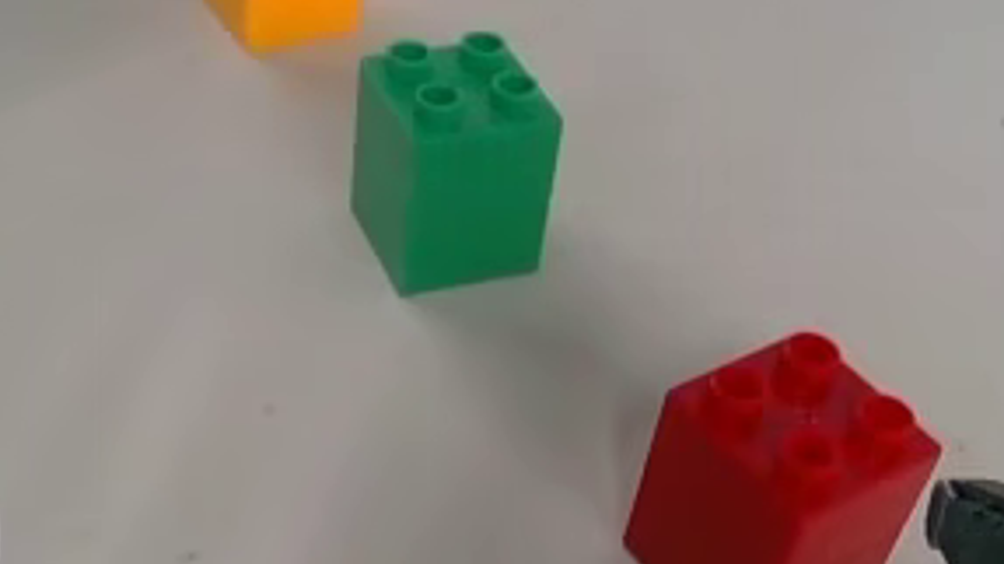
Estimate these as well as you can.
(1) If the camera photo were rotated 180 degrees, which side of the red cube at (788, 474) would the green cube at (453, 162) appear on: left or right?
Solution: right
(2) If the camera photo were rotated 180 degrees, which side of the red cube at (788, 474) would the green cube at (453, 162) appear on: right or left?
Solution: right
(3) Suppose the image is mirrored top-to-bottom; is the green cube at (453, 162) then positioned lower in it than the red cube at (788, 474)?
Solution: yes
